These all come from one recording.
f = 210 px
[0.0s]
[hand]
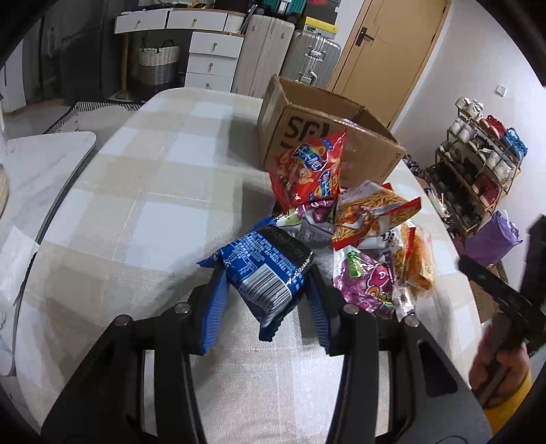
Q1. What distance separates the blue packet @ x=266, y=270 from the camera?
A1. 11.0 cm

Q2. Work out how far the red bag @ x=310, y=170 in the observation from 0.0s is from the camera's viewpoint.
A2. 20.3 cm

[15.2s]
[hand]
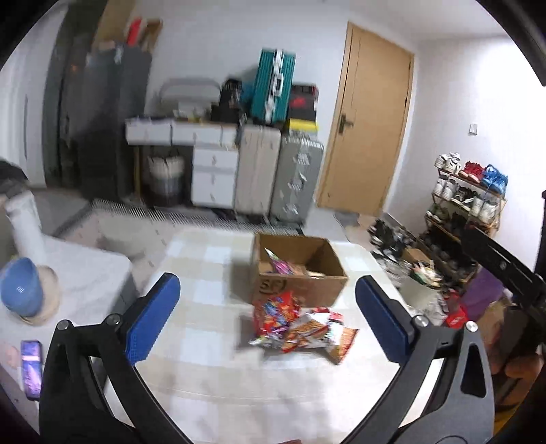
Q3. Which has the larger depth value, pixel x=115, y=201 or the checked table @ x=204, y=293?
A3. pixel x=115, y=201

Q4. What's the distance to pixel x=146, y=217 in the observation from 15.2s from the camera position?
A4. 189.6 cm

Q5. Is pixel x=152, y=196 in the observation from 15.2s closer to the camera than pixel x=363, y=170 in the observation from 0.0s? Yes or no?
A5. no

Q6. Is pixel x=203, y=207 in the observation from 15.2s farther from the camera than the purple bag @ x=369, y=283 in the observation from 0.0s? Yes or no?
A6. yes

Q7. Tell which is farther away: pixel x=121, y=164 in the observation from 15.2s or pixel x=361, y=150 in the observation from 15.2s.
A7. pixel x=361, y=150 in the observation from 15.2s

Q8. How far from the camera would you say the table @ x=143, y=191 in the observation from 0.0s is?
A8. 23.4 cm

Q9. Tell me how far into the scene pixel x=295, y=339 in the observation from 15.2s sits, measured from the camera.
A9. 35.7 cm

